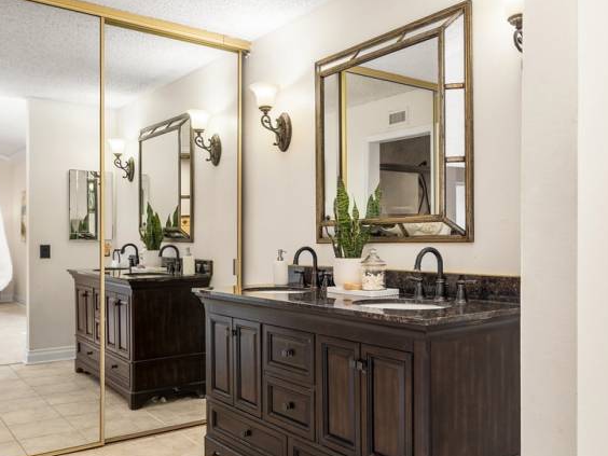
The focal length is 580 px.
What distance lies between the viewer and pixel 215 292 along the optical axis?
298 centimetres

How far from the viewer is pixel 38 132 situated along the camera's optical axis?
327 cm

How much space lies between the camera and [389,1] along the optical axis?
2.92 m

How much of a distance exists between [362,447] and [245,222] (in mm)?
2218

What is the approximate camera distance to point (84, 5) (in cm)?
337

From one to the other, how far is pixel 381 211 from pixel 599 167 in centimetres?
192

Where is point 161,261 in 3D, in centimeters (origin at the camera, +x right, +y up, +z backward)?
(-89, -21, -366)

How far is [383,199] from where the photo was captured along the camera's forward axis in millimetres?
2913

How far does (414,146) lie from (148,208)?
5.73 feet

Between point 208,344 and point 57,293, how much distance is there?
938 millimetres

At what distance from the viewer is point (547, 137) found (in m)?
1.04

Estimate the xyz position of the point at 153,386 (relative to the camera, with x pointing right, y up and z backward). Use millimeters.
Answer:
(-927, -980, -3602)

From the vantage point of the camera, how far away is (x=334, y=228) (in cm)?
322

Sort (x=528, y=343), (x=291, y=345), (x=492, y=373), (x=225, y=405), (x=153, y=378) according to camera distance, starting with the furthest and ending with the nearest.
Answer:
(x=153, y=378)
(x=225, y=405)
(x=291, y=345)
(x=492, y=373)
(x=528, y=343)

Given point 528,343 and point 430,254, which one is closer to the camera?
point 528,343

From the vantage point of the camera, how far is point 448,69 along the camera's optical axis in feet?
8.38

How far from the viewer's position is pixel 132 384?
3.53 metres

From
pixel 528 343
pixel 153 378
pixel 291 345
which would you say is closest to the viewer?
pixel 528 343

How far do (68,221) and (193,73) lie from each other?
1.28 metres

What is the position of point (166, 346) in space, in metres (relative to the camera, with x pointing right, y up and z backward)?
(-0.86, -0.74, -3.64)

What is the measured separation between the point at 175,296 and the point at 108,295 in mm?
415

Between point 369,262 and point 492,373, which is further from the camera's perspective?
point 369,262

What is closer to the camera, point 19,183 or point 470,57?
point 470,57
